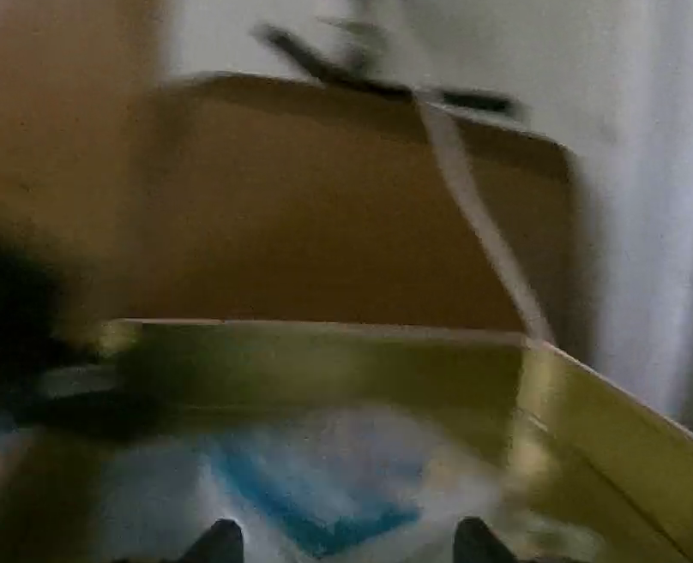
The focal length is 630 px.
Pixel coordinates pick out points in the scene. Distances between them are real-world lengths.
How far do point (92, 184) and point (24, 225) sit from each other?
0.225ft

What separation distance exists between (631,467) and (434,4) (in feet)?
1.311

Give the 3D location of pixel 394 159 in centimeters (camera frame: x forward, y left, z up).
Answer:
(49.1, -3.7, 9.5)

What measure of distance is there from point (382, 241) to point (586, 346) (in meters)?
0.224

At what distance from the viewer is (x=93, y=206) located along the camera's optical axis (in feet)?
1.611

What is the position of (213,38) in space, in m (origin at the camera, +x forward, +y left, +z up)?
(0.492, 0.107, 0.203)

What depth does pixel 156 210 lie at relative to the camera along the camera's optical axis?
19.25 inches

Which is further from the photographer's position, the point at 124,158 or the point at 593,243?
the point at 593,243

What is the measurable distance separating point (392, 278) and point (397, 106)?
0.456 feet

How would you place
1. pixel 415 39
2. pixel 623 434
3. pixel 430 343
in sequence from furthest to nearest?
pixel 415 39 > pixel 430 343 > pixel 623 434

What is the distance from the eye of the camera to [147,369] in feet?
1.345

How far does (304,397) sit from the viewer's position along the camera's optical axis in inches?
17.19

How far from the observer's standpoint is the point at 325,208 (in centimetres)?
49.1

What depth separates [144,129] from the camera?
1.599 feet

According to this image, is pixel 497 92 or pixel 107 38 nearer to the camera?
pixel 107 38

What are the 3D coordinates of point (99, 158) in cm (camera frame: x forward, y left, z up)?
(48.6, 19.8, 10.5)

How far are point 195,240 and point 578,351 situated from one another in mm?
356

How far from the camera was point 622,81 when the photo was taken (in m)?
0.537

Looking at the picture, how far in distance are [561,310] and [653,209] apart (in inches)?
5.07

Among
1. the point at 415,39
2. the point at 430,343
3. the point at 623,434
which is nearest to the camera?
the point at 623,434

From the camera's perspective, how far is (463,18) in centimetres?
51.7

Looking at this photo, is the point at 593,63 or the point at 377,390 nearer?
the point at 377,390

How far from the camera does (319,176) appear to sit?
48.9 centimetres
